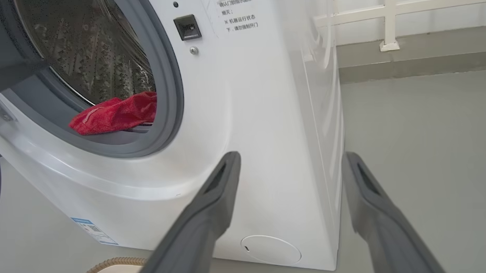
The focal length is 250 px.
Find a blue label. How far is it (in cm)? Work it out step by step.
Location: (92, 232)
Endpoints: (77, 217), (111, 245)
Size in pixels = sqrt((111 - 77)^2 + (245 - 217)^2) = 44 px
Physical size: about 10.4 cm
Distance = focal length * physical size / size in pixels = 250 * 10.4 / 44 = 59.1 cm
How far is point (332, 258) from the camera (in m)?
0.400
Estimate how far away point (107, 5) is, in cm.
57.4
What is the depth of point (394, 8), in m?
0.901
